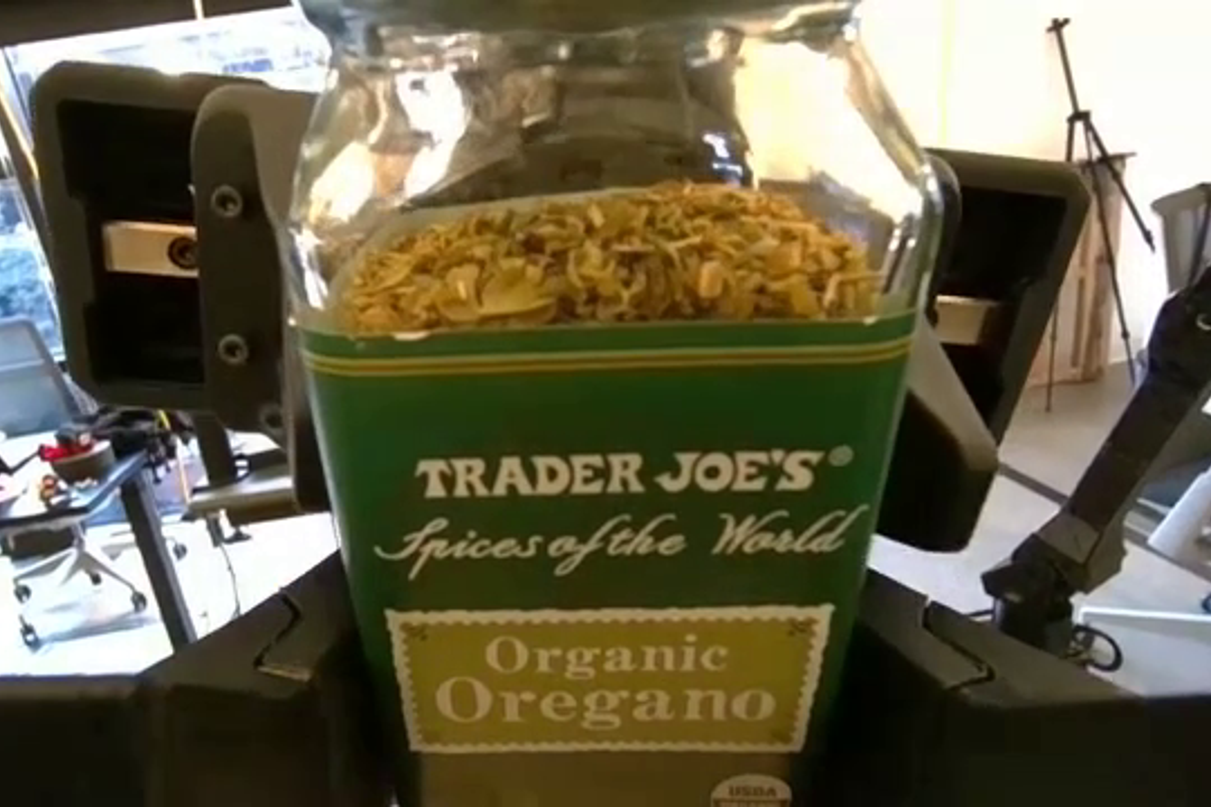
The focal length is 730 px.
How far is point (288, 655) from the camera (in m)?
0.062
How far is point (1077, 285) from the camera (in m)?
3.458
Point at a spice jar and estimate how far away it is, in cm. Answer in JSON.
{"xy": [615, 220], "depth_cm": 5.1}
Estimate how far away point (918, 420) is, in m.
0.075
